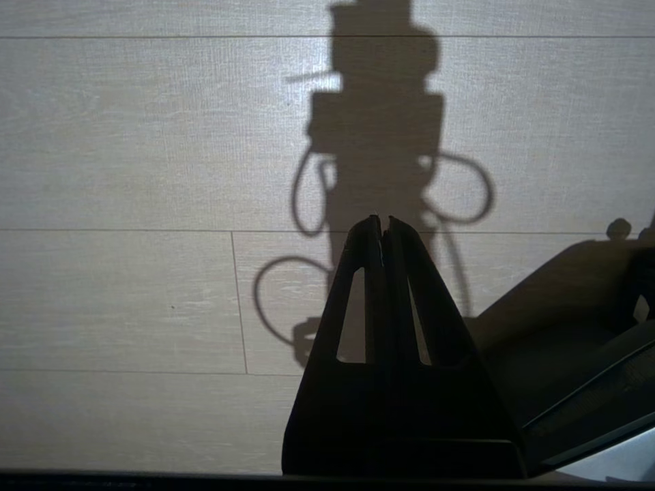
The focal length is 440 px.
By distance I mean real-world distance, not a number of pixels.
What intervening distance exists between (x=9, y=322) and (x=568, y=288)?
0.667 m

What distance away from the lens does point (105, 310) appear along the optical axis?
21.19 inches

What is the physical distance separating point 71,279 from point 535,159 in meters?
0.528

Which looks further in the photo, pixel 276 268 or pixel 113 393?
pixel 113 393

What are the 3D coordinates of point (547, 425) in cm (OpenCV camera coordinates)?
(16.6, 13.5, 32.7)

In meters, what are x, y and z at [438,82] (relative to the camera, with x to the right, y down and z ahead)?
(0.106, -0.155, 0.422)

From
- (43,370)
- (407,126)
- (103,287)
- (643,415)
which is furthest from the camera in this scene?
(43,370)

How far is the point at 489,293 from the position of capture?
500mm

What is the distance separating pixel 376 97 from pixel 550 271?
0.885ft

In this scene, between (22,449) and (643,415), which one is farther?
(22,449)

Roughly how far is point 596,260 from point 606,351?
18.1 centimetres

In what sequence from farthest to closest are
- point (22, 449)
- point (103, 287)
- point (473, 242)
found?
1. point (22, 449)
2. point (103, 287)
3. point (473, 242)

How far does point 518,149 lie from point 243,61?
28.2cm

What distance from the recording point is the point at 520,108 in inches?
16.80

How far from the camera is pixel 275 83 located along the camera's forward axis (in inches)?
17.00

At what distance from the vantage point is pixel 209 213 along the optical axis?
1.586 feet

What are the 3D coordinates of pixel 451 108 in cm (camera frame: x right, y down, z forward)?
(12.1, -13.4, 43.1)

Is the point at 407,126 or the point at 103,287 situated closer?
the point at 407,126

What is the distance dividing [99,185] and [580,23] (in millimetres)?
497

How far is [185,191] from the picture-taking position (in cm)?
47.6

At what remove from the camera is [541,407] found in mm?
343

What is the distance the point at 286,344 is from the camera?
1.768ft

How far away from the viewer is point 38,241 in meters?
0.511
